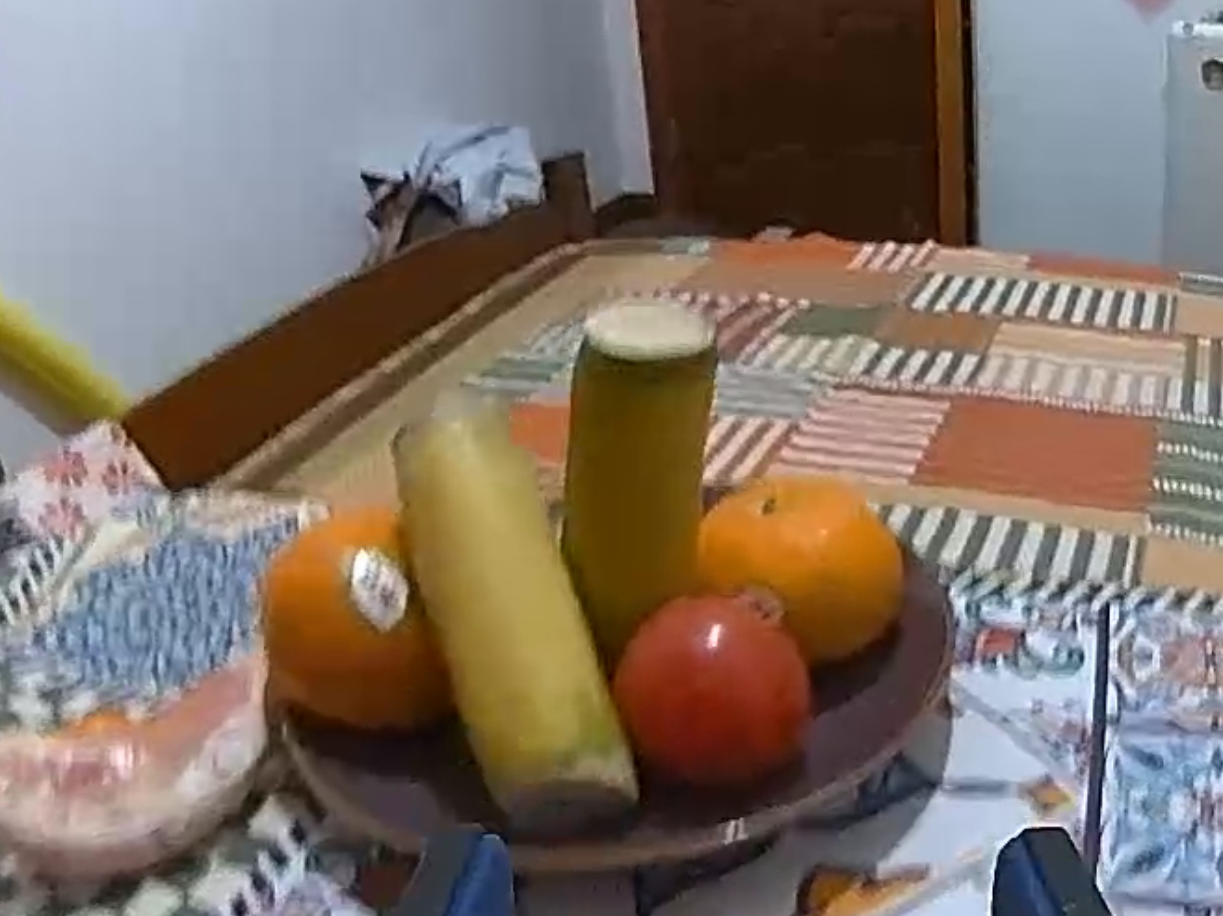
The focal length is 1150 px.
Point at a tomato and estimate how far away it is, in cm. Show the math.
Position in the image: (709, 682)
Opposite edges: (614, 691), (809, 691)
Apparent span = 809 − 614 = 195 px
True span ≈ 4.7 cm
Depth = focal length × true span ÷ apparent span = 1150 × 4.7 ÷ 195 = 27.7 cm
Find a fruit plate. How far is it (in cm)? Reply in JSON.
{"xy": [380, 785], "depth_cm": 29.3}
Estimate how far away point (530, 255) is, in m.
1.424
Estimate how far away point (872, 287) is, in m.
1.260
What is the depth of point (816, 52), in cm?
261.4
